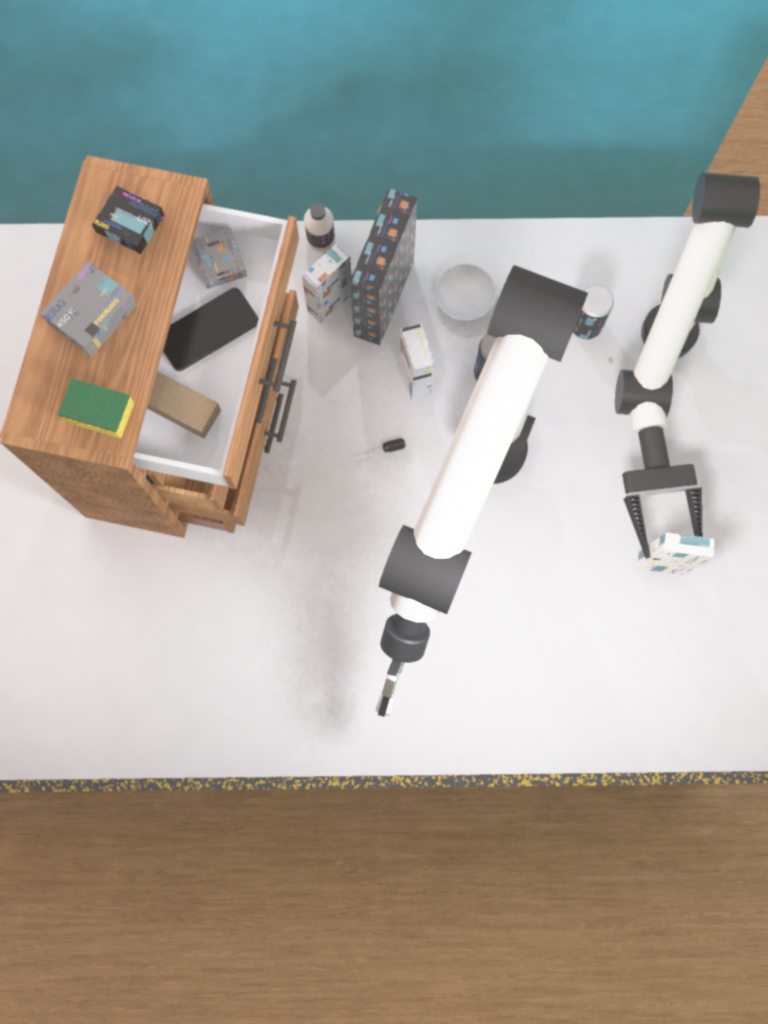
Input: What distance is the can at column 594, row 312 from the camera at (cm)?
Output: Around 215 centimetres
Input: how far is the box at column 89, row 308 from the can at column 594, row 312 in real life
Give it in cm.
Output: Around 95 centimetres
Input: does the camera sit more than 400 centimetres from the screwdriver at column 389, row 446
Output: No
